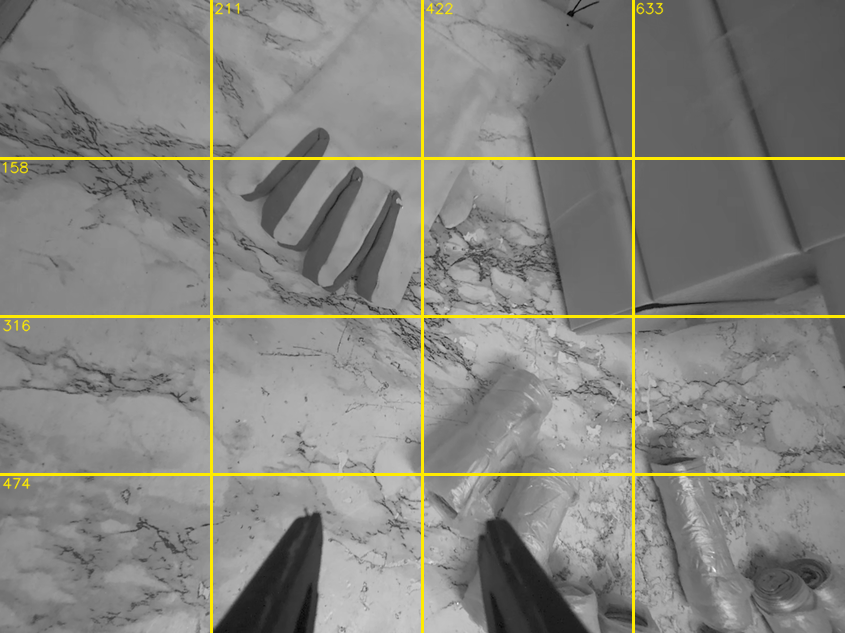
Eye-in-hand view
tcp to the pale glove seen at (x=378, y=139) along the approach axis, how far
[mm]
255 mm

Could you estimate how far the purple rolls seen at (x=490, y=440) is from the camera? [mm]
227 mm

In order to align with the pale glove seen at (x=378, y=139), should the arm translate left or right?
left

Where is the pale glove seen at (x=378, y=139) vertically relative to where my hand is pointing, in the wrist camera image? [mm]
up: 84 mm

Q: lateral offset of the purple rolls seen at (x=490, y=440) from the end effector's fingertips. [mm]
right: 59 mm

